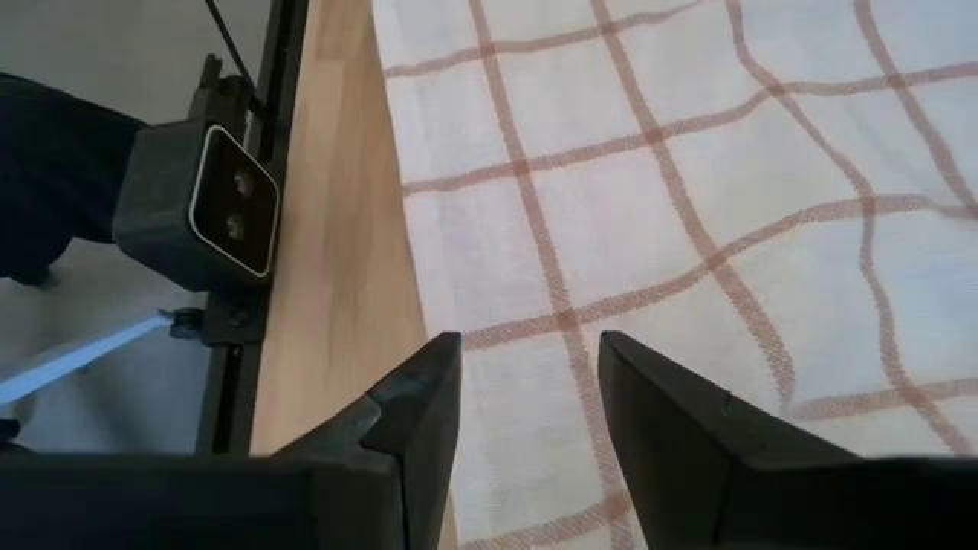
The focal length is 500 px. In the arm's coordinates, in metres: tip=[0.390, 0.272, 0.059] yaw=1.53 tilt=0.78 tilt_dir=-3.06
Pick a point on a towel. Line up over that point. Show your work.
Towel: pixel (656, 199)
Going straight down, the gripper lands at: (542, 407)
Offset right in the picture ≈ 0.047 m
Offset up in the picture ≈ 0.078 m
Picture right, in the arm's axes = (cos(yaw), sin(yaw)) = (cos(1.53), sin(1.53)) = (0.041, 0.999)
Picture up, in the arm's axes = (-sin(yaw), cos(yaw)) = (-0.999, 0.041)
Move = offset right × picture right + offset up × picture up = 0.047 × (0.041, 0.999) + 0.078 × (-0.999, 0.041) = (-0.076, 0.050) m
New position = tip + move = (0.390, 0.272) + (-0.076, 0.050) = (0.314, 0.322) m
Distance to move = √((-0.076)² + 0.050²) = 0.091 m
Lined up to begin with (within 0.02 m)? 0.091 ≥ 0.02, so no
